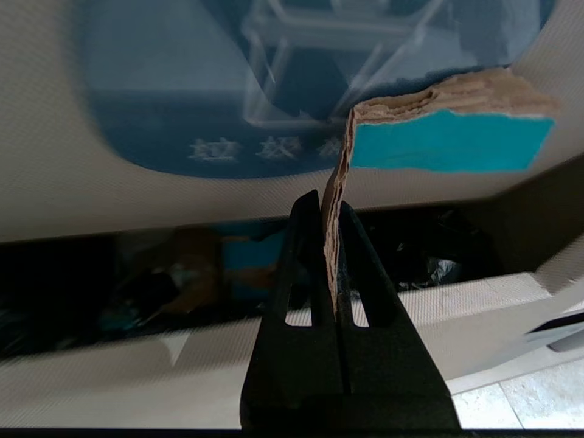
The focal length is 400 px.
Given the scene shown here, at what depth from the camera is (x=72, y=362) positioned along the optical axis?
0.14m

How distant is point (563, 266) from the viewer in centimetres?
20.6

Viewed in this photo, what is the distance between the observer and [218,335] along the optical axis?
16.2 cm

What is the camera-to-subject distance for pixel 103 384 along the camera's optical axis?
14.9 centimetres

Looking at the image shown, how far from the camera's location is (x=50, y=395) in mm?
143

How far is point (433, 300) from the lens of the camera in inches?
7.54

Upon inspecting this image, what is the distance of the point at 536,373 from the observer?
0.82 m

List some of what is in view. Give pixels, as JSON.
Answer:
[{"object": "scrap", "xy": [445, 141]}]

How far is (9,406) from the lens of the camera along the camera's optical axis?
0.456 ft

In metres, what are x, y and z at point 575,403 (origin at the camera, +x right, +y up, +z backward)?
(0.575, -0.376, -0.797)

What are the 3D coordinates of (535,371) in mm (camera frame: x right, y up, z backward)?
(513, -323, -829)
